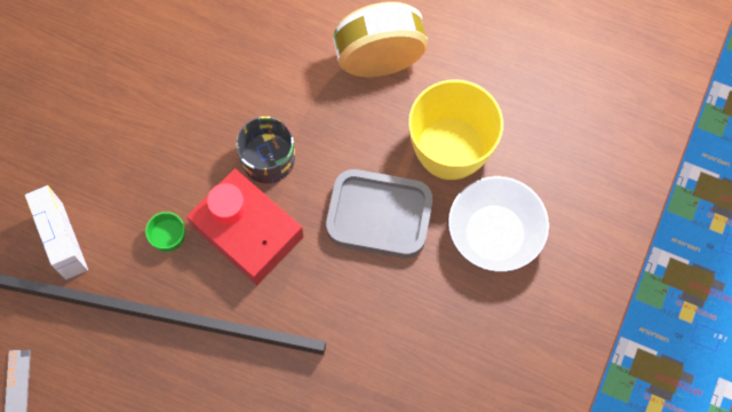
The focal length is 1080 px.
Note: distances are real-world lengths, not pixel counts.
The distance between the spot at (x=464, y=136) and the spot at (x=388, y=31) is 13 centimetres.
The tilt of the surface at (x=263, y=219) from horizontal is 0 deg.
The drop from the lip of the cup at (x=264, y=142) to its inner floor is 4 centimetres.
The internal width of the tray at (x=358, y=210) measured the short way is 6 centimetres.
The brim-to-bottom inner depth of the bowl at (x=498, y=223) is 3 centimetres.
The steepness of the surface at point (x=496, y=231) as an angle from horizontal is 0 deg.
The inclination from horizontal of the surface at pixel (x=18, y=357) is 0 deg.
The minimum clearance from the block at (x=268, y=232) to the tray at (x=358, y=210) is 2 centimetres.
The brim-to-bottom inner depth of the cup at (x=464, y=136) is 6 centimetres.
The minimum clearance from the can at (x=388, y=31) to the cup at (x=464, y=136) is 5 centimetres.
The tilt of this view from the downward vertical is 19 deg.
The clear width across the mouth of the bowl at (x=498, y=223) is 9 centimetres.
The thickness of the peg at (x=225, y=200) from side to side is 3 centimetres.
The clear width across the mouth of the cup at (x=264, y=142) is 5 centimetres.
